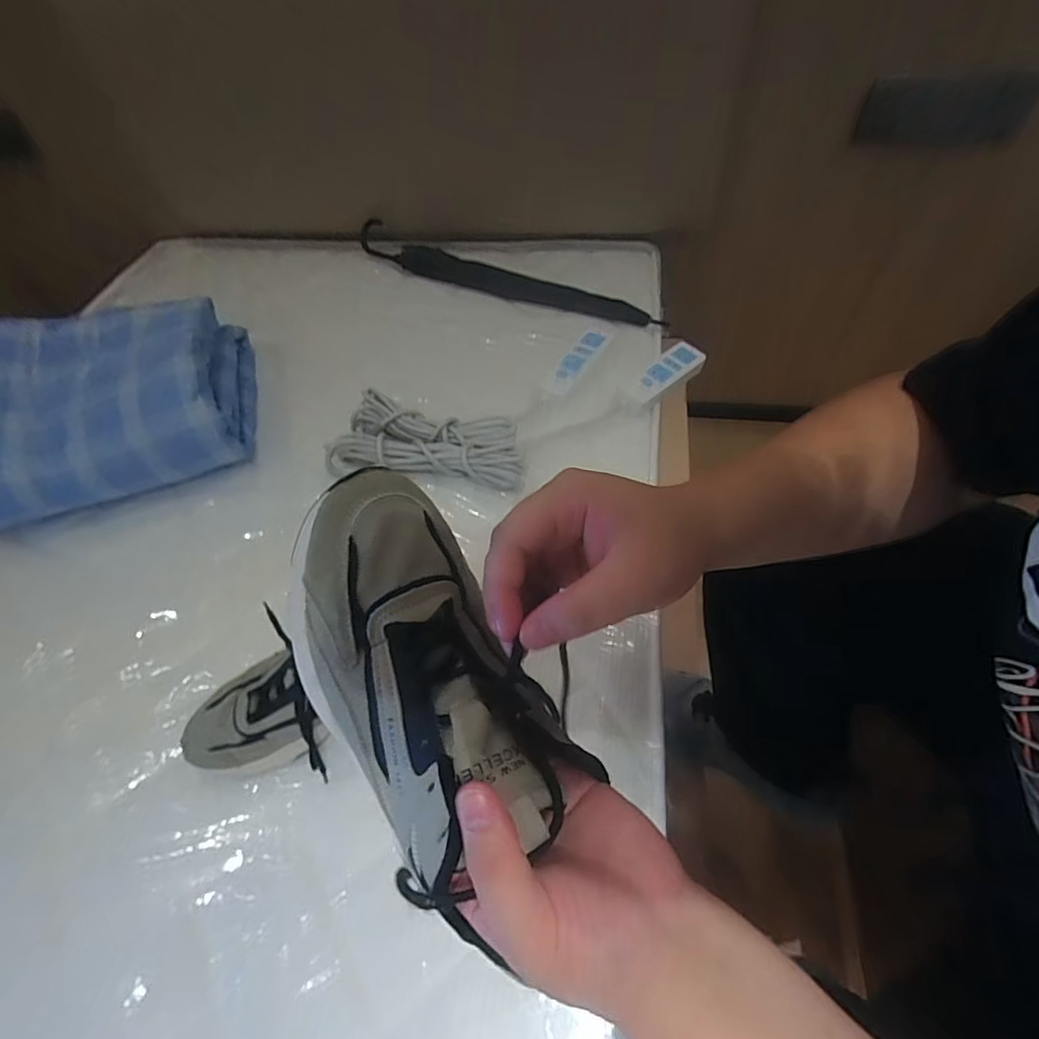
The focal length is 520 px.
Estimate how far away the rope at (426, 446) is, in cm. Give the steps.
Edge pixels: (326, 449), (525, 467)
Actual size ≈ 28.7 cm
Size in pixels = √((525 - 326)² + (467 - 449)²) = 200 px
Depth = focal length × actual size / size in pixels = 520 × 28.7 / 200 = 74.6 cm
